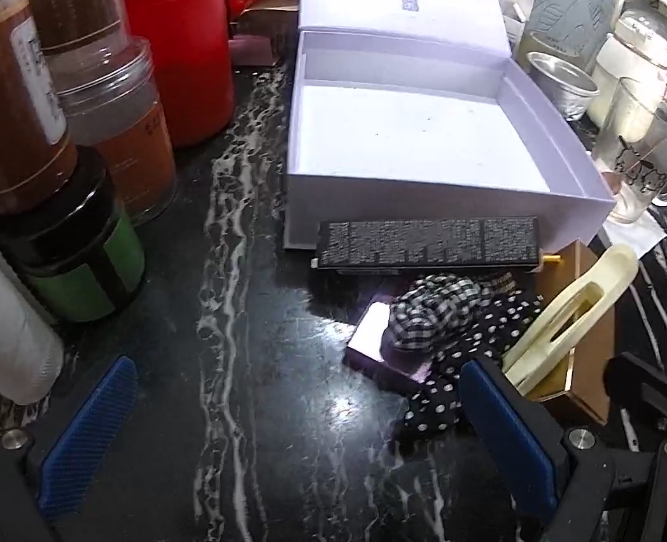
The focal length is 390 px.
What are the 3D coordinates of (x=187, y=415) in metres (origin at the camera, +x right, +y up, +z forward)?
(-0.070, -0.073, 0.174)

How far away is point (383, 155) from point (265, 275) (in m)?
0.14

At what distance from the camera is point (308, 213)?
21.5 cm

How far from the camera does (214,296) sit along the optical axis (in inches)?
8.49

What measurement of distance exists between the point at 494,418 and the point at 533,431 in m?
0.02

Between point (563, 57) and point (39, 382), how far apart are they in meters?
0.65

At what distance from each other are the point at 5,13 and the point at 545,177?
37.6 centimetres

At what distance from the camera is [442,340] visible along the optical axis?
0.583 feet

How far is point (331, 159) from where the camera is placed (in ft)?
0.94

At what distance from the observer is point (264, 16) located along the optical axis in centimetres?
33.8

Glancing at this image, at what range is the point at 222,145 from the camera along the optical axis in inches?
11.64

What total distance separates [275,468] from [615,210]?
0.33 metres

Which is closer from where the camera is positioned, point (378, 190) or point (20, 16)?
point (20, 16)

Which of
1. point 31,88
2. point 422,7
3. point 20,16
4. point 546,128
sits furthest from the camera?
point 422,7

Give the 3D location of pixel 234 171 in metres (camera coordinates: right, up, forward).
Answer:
(-0.074, 0.074, 0.279)

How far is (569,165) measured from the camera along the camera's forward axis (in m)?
0.26

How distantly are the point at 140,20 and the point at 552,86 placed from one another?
1.292 feet

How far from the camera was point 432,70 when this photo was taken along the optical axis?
35.2cm

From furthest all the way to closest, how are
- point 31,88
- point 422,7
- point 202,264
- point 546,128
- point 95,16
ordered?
point 422,7 → point 546,128 → point 202,264 → point 95,16 → point 31,88

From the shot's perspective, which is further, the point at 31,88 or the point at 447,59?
the point at 447,59

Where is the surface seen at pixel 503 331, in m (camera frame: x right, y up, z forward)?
(0.082, -0.030, 0.175)

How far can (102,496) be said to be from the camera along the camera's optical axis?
0.14 metres

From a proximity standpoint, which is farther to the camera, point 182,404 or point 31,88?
point 182,404
